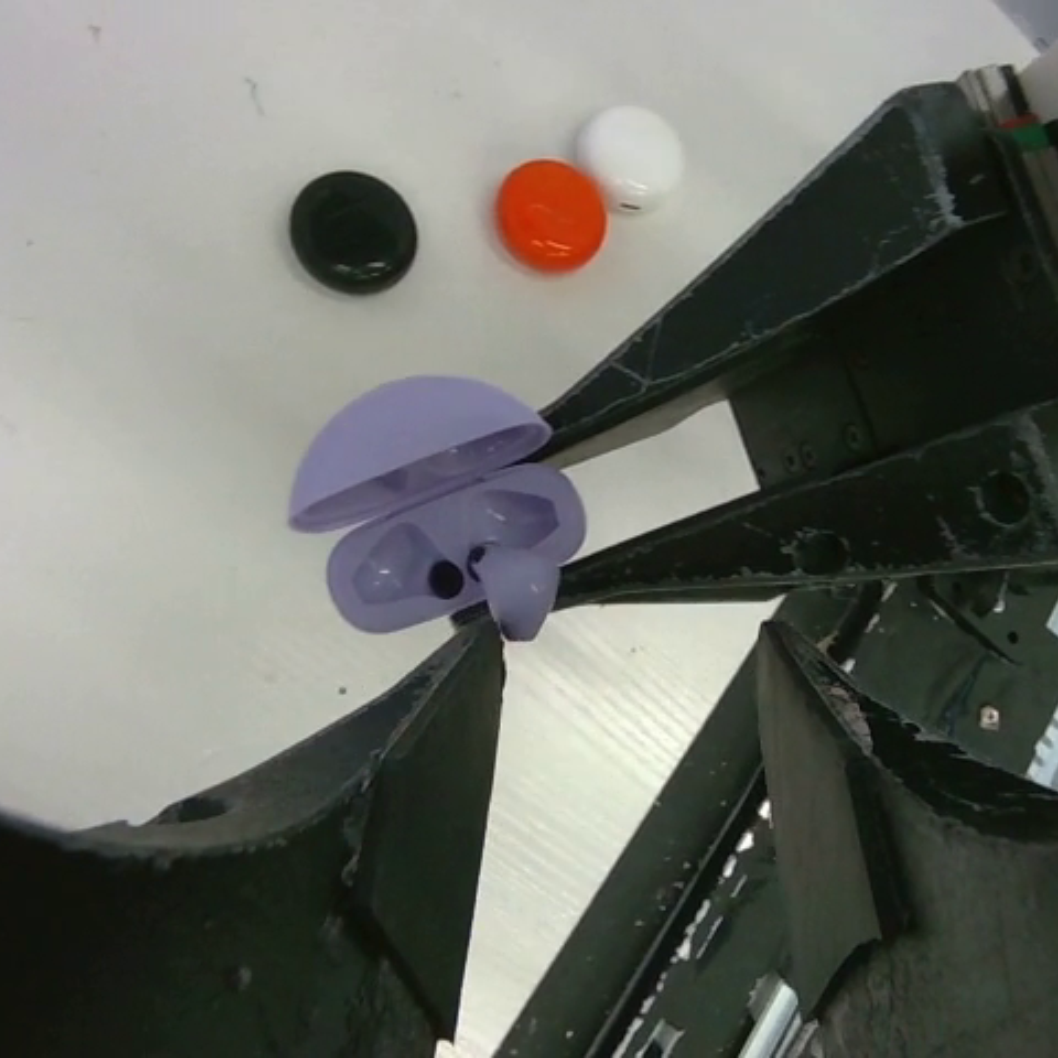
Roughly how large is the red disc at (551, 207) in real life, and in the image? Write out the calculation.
Actual size ≈ 4.8 cm
Edges: (551, 159), (551, 272)
Apparent size = 272 − 159 = 113 px
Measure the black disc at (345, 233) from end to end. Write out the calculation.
Actual size ≈ 4.6 cm
Edges: (292, 233), (415, 233)
Apparent size = 415 − 292 = 123 px
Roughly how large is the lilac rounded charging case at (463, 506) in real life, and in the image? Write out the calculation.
Actual size ≈ 4.9 cm
Edges: (292, 499), (583, 512)
Apparent size = √((583 − 292)² + (512 − 499)²) = 291 px
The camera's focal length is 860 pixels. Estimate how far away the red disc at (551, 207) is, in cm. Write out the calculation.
Distance = focal length × actual size / apparent size = 860 × 4.8 / 113 = 36.5 cm
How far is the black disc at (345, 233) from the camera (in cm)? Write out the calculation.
Distance = focal length × actual size / apparent size = 860 × 4.6 / 123 = 32.2 cm
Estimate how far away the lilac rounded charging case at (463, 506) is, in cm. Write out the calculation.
Distance = focal length × actual size / apparent size = 860 × 4.9 / 291 = 14.5 cm
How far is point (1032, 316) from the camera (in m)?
0.121
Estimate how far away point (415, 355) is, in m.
0.350
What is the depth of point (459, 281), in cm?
36.1
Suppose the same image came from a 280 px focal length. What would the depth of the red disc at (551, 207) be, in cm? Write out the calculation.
Distance = focal length × actual size / apparent size = 280 × 4.8 / 113 = 11.9 cm
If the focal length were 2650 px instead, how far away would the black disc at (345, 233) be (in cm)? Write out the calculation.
Distance = focal length × actual size / apparent size = 2650 × 4.6 / 123 = 99.1 cm
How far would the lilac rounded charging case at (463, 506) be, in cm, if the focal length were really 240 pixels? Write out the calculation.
Distance = focal length × actual size / apparent size = 240 × 4.9 / 291 = 4.0 cm
